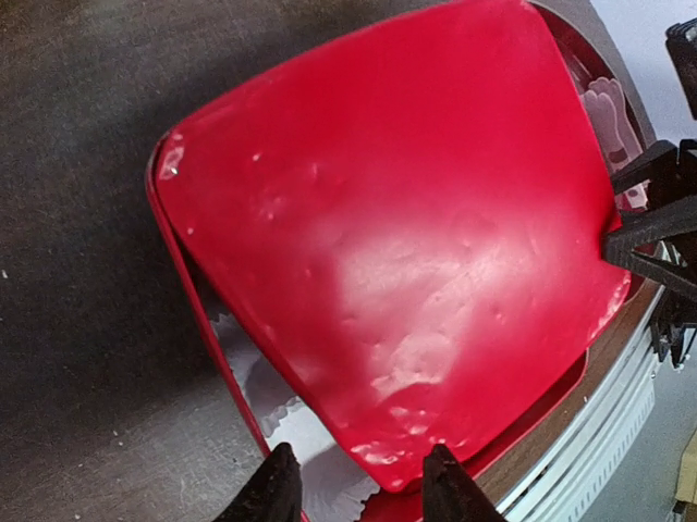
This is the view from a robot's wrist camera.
Which one is more in the foreground, the spot at (621, 243) or the spot at (66, 327)?
The spot at (66, 327).
How far off is the spot at (302, 45) from whoever took this picture, in cm? No need to be exact. Spell it out.
Nineteen centimetres.
i need the depth for the spot at (529, 396)
Answer in cm. No need to be exact. Spell it out.
Sixteen centimetres.
Can you tell how far the spot at (619, 247) is from the camera, in cm? No need to be exact. Spell it out.
Fifteen centimetres.
how far is the spot at (302, 45) from the spot at (619, 247) in real life
Answer in cm. No need to be exact. Spell it out.
Twenty-one centimetres.
